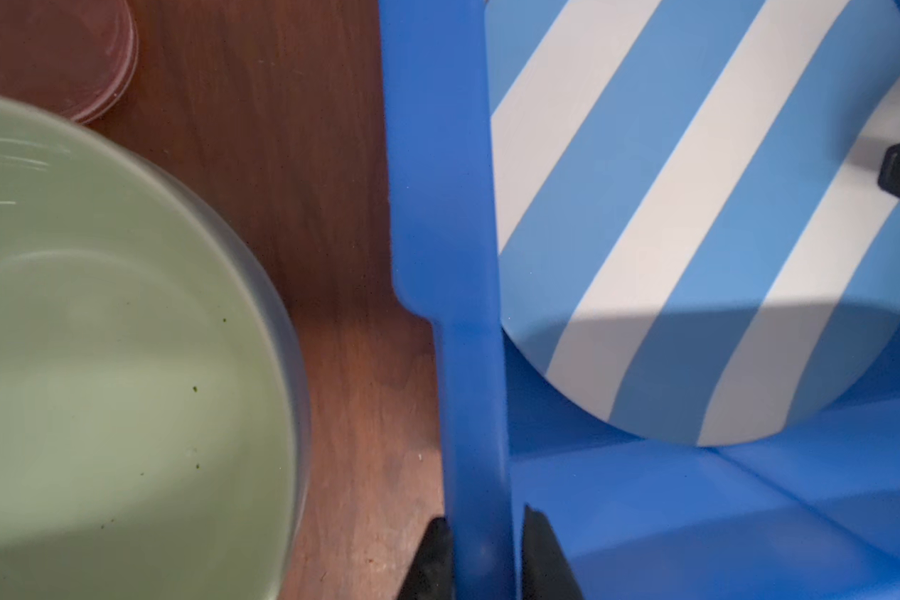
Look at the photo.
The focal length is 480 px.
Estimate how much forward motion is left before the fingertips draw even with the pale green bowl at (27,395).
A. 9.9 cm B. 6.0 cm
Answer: B. 6.0 cm
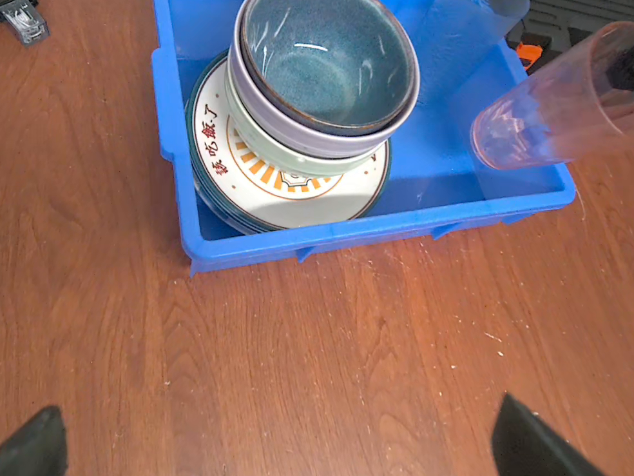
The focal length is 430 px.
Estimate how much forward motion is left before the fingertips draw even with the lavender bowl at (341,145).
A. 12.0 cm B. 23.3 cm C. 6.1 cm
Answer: B. 23.3 cm
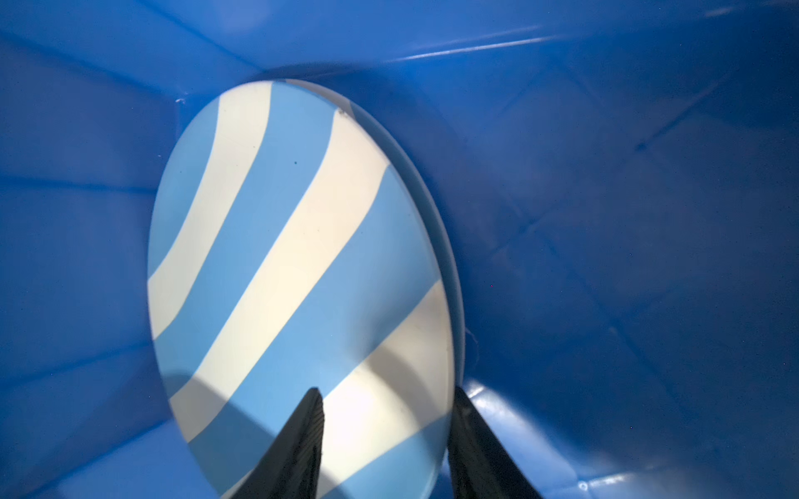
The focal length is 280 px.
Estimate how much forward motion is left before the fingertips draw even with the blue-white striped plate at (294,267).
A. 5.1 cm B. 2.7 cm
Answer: A. 5.1 cm
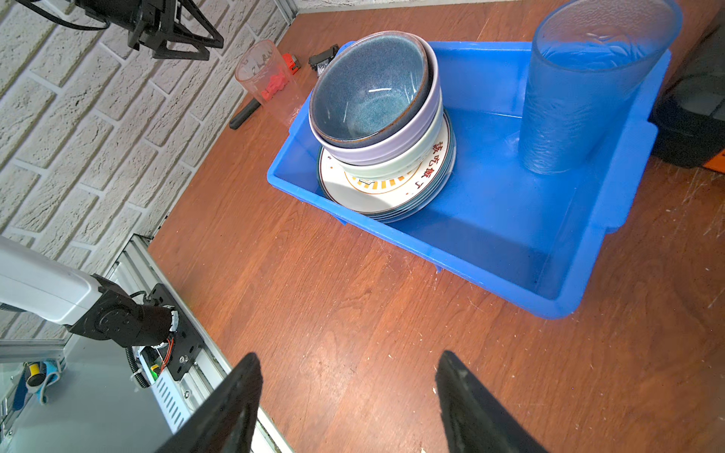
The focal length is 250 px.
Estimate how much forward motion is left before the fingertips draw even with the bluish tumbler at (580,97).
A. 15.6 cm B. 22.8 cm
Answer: A. 15.6 cm
